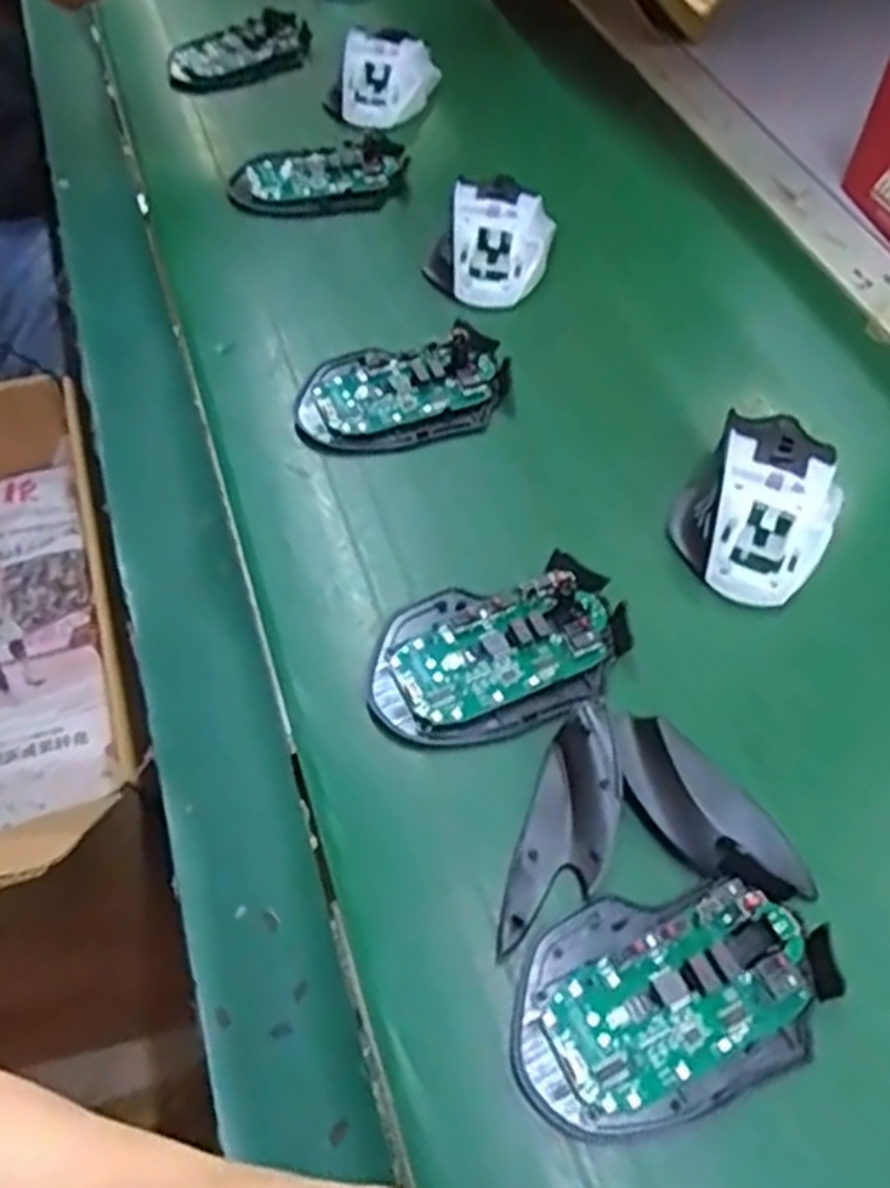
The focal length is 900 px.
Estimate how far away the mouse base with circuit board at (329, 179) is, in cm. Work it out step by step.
Opposite edges: (227, 196), (408, 160)
True span ≈ 12.1 cm
Apparent span = √((408 - 227)² + (196 - 160)²) = 185 px
Depth = focal length · true span / apparent span = 900 · 12.1 / 185 = 58.9 cm
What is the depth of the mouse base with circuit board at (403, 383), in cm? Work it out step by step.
Opposite edges: (296, 428), (510, 363)
True span ≈ 11.9 cm
Apparent span = √((510 - 296)² + (428 - 363)²) = 224 px
Depth = focal length · true span / apparent span = 900 · 11.9 / 224 = 47.8 cm
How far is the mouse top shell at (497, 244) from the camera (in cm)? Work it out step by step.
Opposite edges: (512, 178), (465, 306)
True span ≈ 8.2 cm
Apparent span = √((512 - 465)² + (306 - 178)²) = 136 px
Depth = focal length · true span / apparent span = 900 · 8.2 / 136 = 54.3 cm
